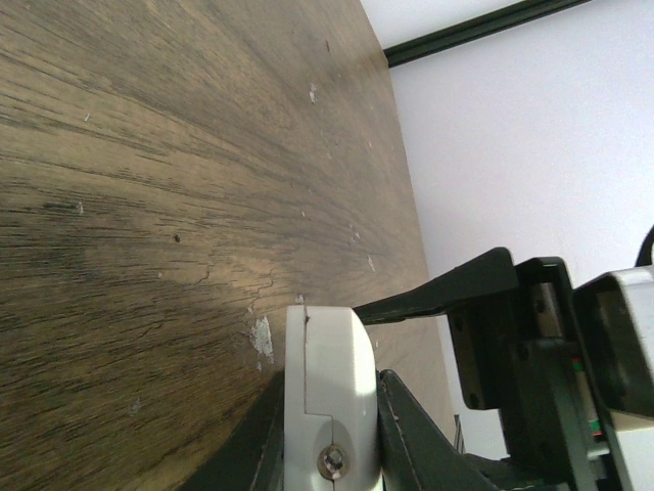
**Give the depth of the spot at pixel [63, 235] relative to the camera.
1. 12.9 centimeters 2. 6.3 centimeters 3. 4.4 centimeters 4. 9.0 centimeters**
4

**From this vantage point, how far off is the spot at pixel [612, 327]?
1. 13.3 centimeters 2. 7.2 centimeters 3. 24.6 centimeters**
1

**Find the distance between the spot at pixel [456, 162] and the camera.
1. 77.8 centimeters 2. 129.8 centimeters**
1

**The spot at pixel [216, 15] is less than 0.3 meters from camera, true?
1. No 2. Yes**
2

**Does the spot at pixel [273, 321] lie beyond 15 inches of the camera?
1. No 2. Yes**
1

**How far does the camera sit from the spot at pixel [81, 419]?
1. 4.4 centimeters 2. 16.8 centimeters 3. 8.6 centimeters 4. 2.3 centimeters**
3

